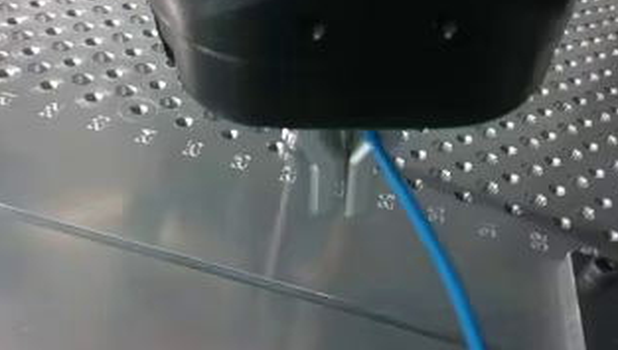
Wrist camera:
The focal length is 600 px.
[request] Depth estimate for the surface at <504, 206>, please. Measure in centimetres. Return JSON.
[reply] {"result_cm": 24.5}
[request] Let me know the depth of the surface at <466, 297>. Measure in centimetres. Return JSON.
[reply] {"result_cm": 20.6}
[request] What's the z-distance of the surface at <561, 44> from the camera, in centimetres? Return JSON.
[reply] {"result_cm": 36.7}
[request] How far does the surface at <303, 176> lie from the point of view of this shot, in centimetres? Return JSON.
[reply] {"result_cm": 23.8}
